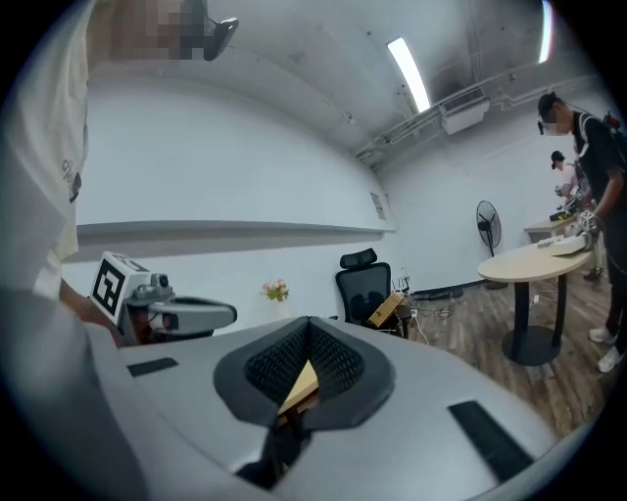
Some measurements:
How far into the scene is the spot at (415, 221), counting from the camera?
Maybe 2.75 metres.
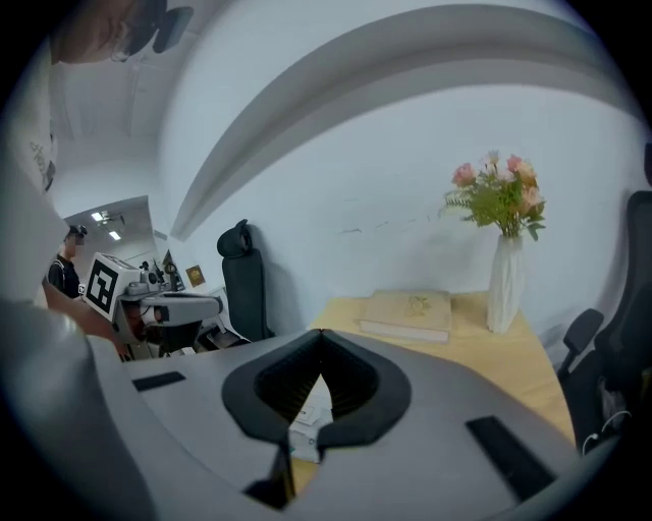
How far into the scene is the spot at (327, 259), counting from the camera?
Maybe 0.59 metres.
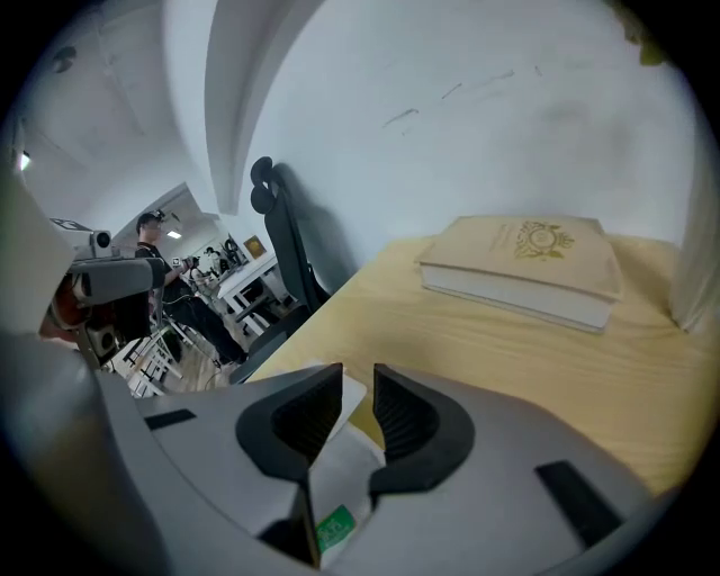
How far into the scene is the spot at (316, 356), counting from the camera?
Maybe 0.24 metres.
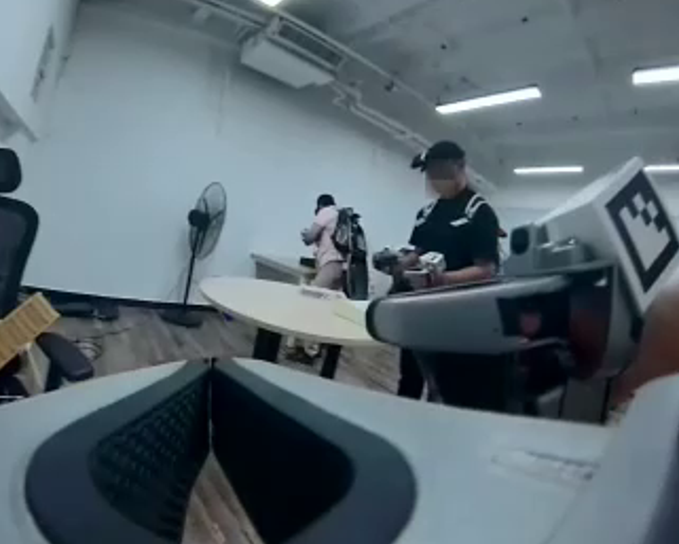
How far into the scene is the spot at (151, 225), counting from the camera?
Maybe 2.76 metres.
